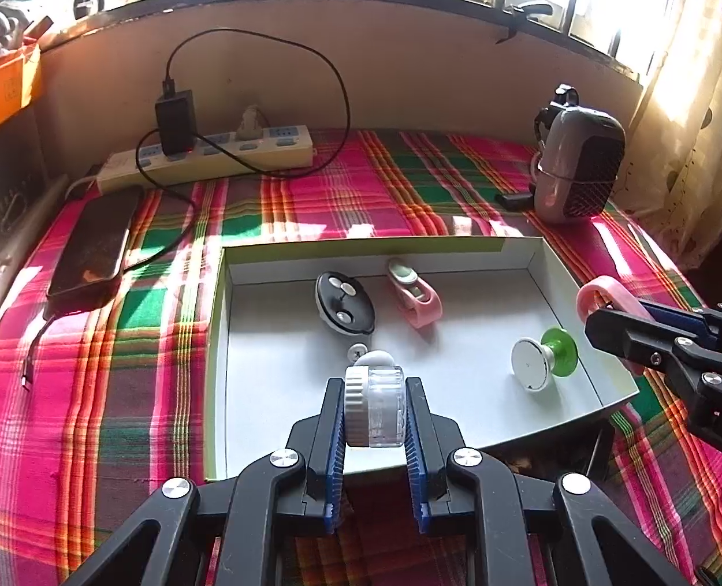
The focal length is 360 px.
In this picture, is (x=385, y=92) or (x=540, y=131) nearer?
(x=540, y=131)

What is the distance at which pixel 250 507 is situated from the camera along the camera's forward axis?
2.40 inches

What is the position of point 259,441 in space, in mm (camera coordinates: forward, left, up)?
(168, 53, -77)

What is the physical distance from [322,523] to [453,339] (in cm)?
17.6

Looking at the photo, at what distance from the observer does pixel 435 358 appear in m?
0.214

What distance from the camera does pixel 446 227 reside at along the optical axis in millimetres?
310

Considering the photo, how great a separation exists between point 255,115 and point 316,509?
0.414 metres

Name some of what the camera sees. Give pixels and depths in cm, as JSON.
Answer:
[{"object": "box lid", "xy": [552, 264], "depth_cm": 24.9}, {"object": "disc", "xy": [344, 302], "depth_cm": 21.5}, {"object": "power strip", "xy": [211, 157], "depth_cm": 33.8}, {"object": "speaker", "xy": [581, 166], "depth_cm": 28.6}, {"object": "clip", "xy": [416, 293], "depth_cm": 22.7}, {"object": "table", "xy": [84, 426], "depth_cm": 15.5}]

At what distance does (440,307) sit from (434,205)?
6.06 inches

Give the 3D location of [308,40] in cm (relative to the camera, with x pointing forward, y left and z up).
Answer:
(37.1, 7.0, 32.5)

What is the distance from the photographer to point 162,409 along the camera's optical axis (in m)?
0.175

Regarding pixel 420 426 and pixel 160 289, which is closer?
pixel 420 426

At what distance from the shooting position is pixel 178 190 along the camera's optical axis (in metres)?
0.335

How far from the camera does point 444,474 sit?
74 mm

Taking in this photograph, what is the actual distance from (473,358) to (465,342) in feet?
0.041

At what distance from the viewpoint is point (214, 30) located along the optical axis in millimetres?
284

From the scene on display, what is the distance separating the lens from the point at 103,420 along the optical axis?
162 mm

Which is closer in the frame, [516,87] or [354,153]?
[354,153]
